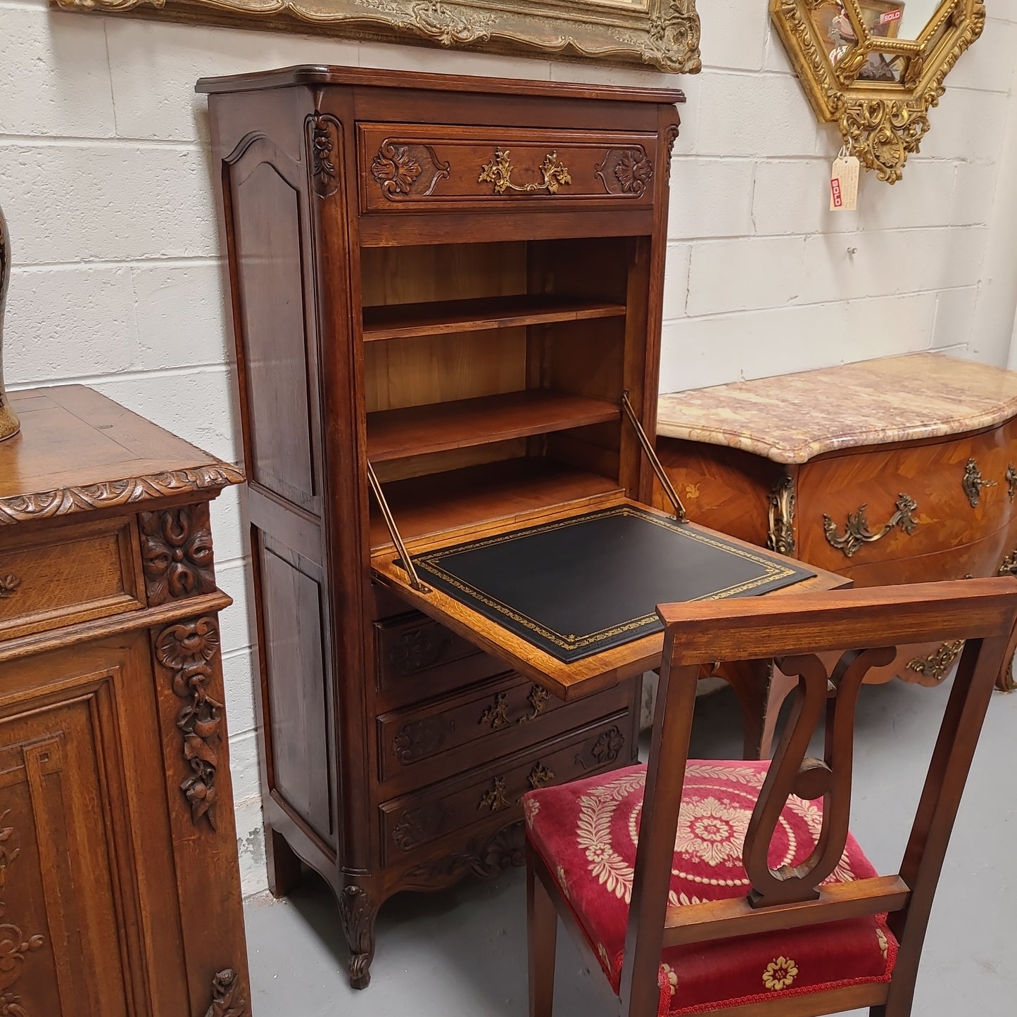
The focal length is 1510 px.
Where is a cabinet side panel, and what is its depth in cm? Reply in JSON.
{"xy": [272, 328], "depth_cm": 234.2}
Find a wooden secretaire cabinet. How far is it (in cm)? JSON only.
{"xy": [455, 423], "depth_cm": 254.8}
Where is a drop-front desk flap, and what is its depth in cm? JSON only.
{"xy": [583, 586], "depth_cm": 223.7}
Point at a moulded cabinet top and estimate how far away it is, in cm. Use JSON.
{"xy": [434, 84], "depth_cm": 216.1}
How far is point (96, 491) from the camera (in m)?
1.83
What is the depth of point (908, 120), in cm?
340.1
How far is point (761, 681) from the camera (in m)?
2.80
